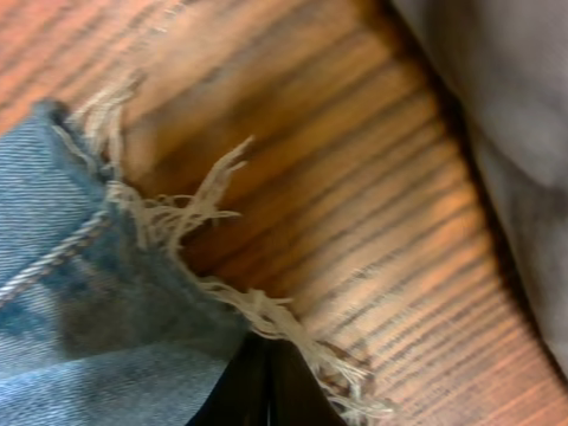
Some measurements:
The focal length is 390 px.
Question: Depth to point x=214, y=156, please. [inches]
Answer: 3.2

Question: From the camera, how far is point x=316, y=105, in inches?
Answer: 3.2

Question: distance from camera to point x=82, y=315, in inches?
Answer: 3.3

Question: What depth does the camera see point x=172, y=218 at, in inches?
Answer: 3.2

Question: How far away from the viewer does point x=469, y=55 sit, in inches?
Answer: 2.6

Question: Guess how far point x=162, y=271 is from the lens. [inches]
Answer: 3.3

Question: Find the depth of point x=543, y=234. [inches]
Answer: 3.2

